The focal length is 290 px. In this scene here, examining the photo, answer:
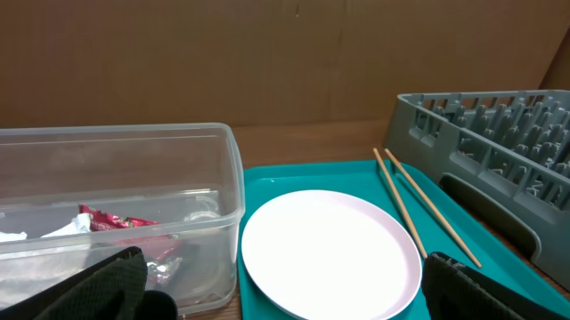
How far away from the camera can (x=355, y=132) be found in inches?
24.77

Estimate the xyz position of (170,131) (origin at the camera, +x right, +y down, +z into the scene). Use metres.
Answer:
(-0.137, -0.036, 0.342)

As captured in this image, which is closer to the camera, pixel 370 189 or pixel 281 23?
pixel 370 189

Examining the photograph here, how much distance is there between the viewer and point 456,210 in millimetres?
392

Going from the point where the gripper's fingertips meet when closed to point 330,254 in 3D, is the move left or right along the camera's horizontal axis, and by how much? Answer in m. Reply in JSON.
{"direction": "right", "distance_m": 0.050}

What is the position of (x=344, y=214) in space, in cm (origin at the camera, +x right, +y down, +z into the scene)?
(7.4, 6.8, 36.8)

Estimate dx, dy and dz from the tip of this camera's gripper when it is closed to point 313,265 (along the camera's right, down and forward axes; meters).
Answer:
(0.030, 0.075, 0.206)

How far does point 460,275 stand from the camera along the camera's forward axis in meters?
0.08

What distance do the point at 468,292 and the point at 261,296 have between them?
0.23 meters

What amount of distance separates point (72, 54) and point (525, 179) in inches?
27.18

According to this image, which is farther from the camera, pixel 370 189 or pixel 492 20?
pixel 492 20

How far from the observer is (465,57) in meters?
0.69

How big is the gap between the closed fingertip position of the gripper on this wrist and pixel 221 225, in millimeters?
124

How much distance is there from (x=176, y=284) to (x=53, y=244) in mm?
86

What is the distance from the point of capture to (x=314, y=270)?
0.30 meters

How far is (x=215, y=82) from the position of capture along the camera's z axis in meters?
0.56

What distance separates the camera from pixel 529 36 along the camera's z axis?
0.71m

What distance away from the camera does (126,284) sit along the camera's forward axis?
8.3 centimetres

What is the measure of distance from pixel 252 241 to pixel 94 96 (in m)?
0.43

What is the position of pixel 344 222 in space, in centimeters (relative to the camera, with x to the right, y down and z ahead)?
(7.2, 7.6, 35.9)

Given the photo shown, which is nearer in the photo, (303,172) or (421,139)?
(303,172)

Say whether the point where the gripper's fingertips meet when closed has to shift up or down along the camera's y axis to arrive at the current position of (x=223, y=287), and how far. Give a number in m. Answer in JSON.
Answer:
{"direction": "down", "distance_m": 0.076}

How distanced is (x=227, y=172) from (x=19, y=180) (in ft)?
0.80

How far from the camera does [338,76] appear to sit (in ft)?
2.06

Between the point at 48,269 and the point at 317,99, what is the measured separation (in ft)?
1.79

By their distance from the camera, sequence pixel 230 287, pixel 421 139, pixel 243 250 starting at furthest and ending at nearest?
pixel 421 139
pixel 243 250
pixel 230 287

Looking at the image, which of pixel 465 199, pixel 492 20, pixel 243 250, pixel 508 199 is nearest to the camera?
pixel 243 250
